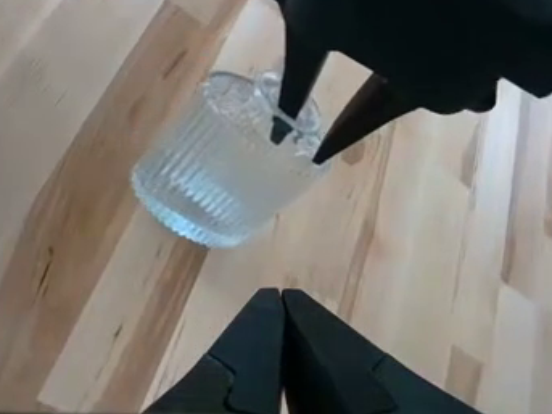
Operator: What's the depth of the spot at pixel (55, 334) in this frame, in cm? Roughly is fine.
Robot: Depth: 22 cm.
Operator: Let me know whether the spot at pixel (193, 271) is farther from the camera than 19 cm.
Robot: Yes.
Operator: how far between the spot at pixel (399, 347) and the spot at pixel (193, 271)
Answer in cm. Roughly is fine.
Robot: Around 14 cm.
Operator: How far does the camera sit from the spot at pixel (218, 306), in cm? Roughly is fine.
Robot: It's about 27 cm away.
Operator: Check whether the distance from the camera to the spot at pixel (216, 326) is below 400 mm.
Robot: Yes.
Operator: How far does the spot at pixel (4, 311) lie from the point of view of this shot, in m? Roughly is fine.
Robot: Approximately 0.21 m.
